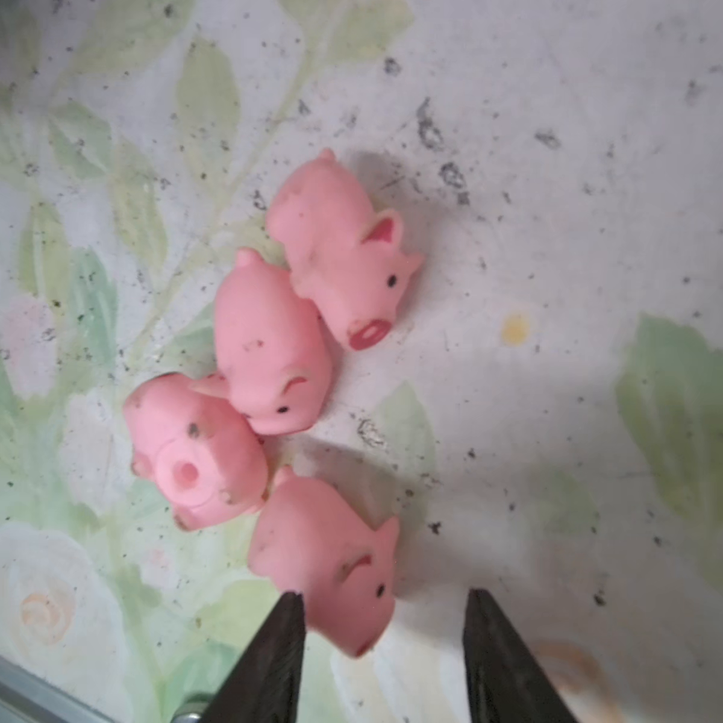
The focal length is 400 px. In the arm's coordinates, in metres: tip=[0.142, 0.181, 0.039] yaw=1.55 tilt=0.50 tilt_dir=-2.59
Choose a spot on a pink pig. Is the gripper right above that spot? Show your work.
Pink pig: at (353, 269)
Going straight down, the gripper lands at: (394, 583)
Gap right in the picture ≈ -0.007 m
Gap up in the picture ≈ 0.076 m
Picture right, in the arm's axes = (cos(yaw), sin(yaw)) = (cos(1.55), sin(1.55)) = (0.021, 1.000)
Picture up, in the arm's axes = (-sin(yaw), cos(yaw)) = (-1.000, 0.021)
Move = gap right * picture right + gap up * picture up = -0.007 * (0.021, 1.000) + 0.076 * (-1.000, 0.021) = (-0.076, -0.005) m
Goal = tip + move = (0.142, 0.181) + (-0.076, -0.005) = (0.066, 0.176) m
Distance to move = sqrt((-0.076)^2 + (-0.005)^2) = 0.076 m
Lined up (within 0.02 m)? 0.076 >= 0.02, so no
